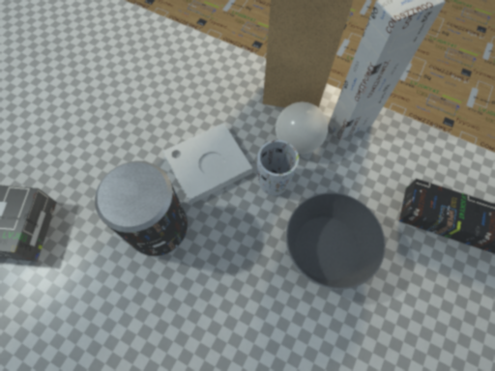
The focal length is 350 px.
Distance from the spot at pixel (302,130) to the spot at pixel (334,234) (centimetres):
13.2 cm
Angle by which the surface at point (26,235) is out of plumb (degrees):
1°
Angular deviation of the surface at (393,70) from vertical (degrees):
0°
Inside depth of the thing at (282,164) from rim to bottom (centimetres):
6.5 cm
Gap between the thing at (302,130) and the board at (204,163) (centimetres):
4.8 cm
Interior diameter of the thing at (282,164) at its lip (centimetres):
4.1 cm
